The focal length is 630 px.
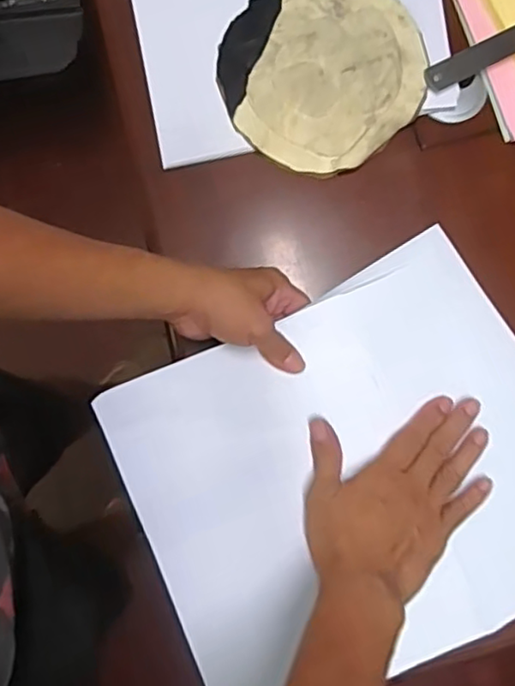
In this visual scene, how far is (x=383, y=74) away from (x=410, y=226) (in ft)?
0.465

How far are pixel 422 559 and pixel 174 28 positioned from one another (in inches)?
19.91

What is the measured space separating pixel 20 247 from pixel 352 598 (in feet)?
1.015

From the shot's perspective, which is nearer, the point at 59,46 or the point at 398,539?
the point at 398,539

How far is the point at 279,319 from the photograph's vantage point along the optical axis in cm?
51.5

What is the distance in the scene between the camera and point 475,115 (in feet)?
1.838

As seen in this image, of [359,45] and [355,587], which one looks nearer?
[355,587]

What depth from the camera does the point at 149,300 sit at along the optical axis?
0.458 metres

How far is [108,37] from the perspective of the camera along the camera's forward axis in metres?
0.584

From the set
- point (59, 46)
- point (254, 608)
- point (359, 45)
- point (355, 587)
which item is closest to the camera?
point (355, 587)

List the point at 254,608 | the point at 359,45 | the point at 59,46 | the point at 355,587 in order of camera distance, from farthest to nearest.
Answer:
1. the point at 59,46
2. the point at 359,45
3. the point at 254,608
4. the point at 355,587

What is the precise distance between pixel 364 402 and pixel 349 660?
0.606 ft

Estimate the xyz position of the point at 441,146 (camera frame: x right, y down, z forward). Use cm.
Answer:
(17.1, -18.4, 56.0)

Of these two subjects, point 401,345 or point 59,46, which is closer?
point 401,345

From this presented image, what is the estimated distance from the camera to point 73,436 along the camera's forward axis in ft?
3.391

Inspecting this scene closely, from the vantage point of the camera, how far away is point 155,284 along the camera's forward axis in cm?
45.1

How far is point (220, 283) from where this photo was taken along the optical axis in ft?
1.520

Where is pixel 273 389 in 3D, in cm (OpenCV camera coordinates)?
(1.3, 3.2, 50.8)

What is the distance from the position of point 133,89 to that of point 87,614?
0.445m

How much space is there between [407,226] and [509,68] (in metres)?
0.172

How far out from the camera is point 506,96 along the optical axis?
0.549 meters

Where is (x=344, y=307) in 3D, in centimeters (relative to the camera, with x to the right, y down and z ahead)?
(7.2, -3.3, 51.8)

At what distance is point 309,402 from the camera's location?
0.513 m
